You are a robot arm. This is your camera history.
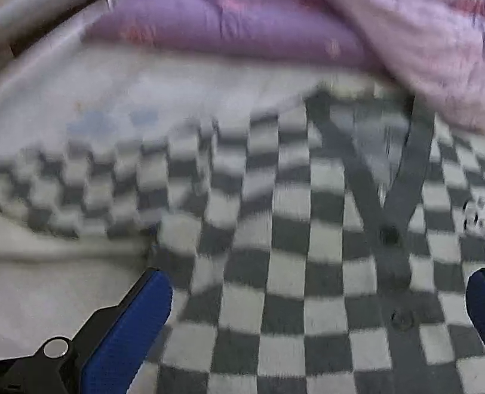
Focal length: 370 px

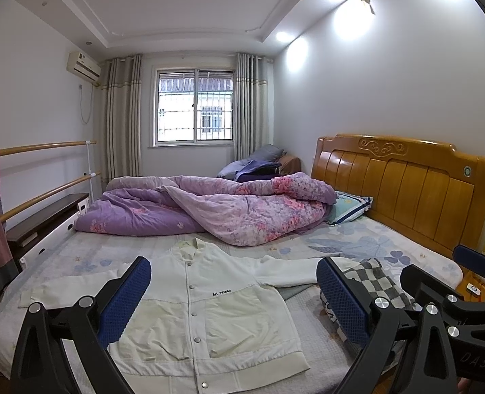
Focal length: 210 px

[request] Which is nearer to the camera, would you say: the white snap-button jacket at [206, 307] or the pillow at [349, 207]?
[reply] Pretty sure it's the white snap-button jacket.
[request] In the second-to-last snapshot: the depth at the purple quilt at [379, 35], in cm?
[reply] I'd say 71.7cm.
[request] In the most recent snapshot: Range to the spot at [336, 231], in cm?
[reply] About 116.3cm from the camera.
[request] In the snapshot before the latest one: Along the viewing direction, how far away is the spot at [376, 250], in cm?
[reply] It's 37.9cm away.
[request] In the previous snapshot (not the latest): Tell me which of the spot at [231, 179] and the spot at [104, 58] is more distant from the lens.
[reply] It would be the spot at [104, 58].
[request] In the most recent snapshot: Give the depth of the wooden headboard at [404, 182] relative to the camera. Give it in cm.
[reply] It's 103.0cm away.
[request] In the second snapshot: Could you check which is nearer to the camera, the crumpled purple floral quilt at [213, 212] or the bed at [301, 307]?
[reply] I'd say the bed.
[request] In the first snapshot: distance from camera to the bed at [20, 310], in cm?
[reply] 40.8cm, roughly.
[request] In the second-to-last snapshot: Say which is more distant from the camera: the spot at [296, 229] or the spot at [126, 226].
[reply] I think the spot at [126, 226].
